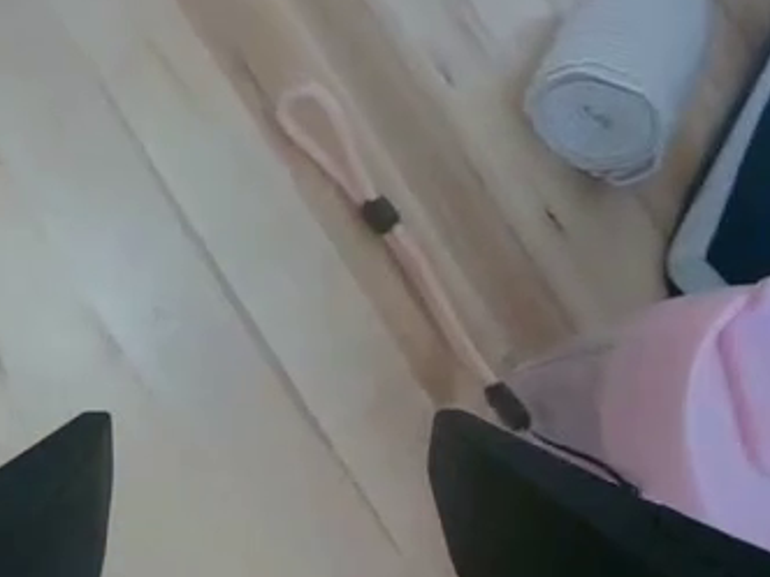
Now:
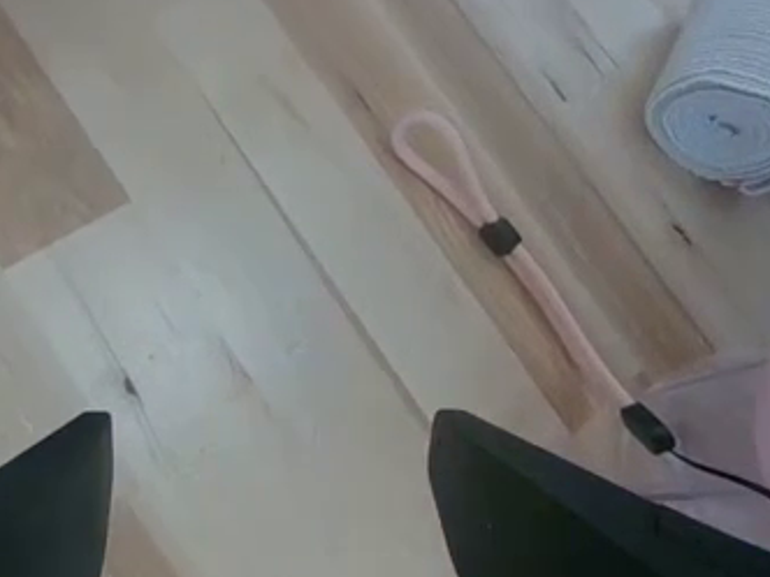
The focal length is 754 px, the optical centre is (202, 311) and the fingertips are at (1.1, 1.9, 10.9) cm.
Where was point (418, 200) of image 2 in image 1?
[300, 175]
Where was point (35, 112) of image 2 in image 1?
out of view
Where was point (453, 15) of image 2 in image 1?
out of view
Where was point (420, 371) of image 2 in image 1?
[296, 347]
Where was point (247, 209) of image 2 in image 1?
[124, 176]
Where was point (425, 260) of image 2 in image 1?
[305, 235]
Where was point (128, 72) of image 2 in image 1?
[4, 27]
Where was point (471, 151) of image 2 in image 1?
[356, 128]
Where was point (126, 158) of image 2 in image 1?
out of view
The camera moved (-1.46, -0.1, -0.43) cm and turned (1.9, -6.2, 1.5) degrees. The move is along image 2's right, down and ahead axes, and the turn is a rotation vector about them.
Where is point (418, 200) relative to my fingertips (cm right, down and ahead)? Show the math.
Same point in image 1: (300, 175)
Lens distortion: small
Corrected for the turn = (300, 175) rotated by (-1.9, 6.2, -1.5) degrees = (380, 195)
Parallax in x = 380 − 418 = -38 px
Pixels from centre = 380 − 202 = 178 px
Depth = (focal length × move right − pixels from centre × move ahead) / parallax = (754 × (-1.46) − 178 × (-0.43)) / (-38) = (-1100.84 − (-76.54)) / (-38) = -1024.3 / (-38) = 27.0 cm
Right of the camera = (x − centre x) × depth / focal length = (418 − 202) × 27.0 / 754 = 7.7 cm
Down from the camera = (y − centre y) × depth / focal length = (200 − 311) × 27.0 / 754 = -4.0 cm
Offset = (right, down, depth) − fingertips = (7.7, -4.0, 27.0) − (1.1, 1.9, 10.9) = (6.6, -5.9, 16.1) cm
If I closed now, would that point be between the fingertips? no
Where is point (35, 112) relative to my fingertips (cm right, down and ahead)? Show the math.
Same point in image 1: out of view, so can't triangulate
Depth ≈ 24.0 cm
Right of the camera = (x − centre x) × depth / focal length = (35 − 202) × 24.0 / 754 = -5.3 cm
Down from the camera = (y − centre y) × depth / focal length = (112 − 311) × 24.0 / 754 = -6.3 cm
Offset = (right, down, depth) − fingertips = (-5.3, -6.3, 24.0) − (1.1, 1.9, 10.9) = (-6.4, -8.2, 13.1) cm
If I closed now, would that point be between the fingertips? no
